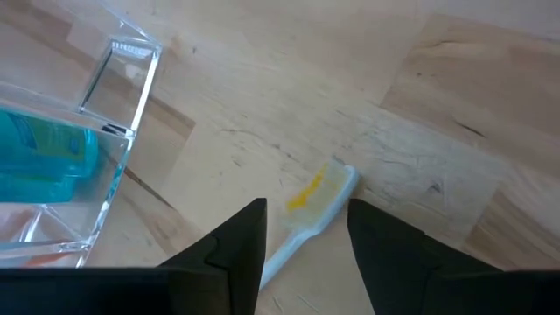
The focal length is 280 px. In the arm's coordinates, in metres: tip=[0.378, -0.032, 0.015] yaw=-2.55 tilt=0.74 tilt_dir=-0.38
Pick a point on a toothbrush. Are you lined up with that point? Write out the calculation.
Toothbrush: pixel (311, 218)
Spot straight below the gripper: (316, 210)
Offset right in the picture ≈ -0.002 m
Offset up in the picture ≈ -0.003 m
Picture right, in the arm's axes = (cos(yaw), sin(yaw)) = (cos(-2.55), sin(-2.55)) = (-0.830, -0.558)
Picture up, in the arm's axes = (-sin(yaw), cos(yaw)) = (0.558, -0.830)
Move = offset right · picture right + offset up · picture up = -0.002 · (-0.830, -0.558) + (-0.003) · (0.558, -0.830) = (0.000, 0.004) m
Goal = tip + move = (0.378, -0.032) + (0.000, 0.004) = (0.378, -0.028) m
Length of the move = √(0.000² + 0.004²) = 0.004 m
Lined up (within 0.02 m)? 0.004 < 0.02, so yes
